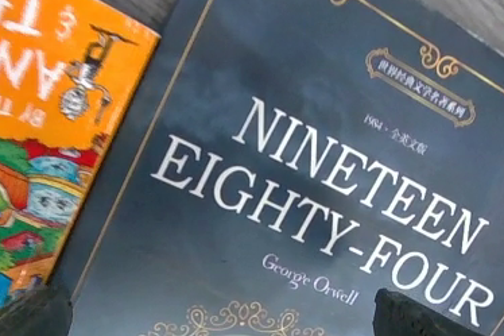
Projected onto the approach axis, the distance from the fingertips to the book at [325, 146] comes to 0.04 metres.
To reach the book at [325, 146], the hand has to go right.
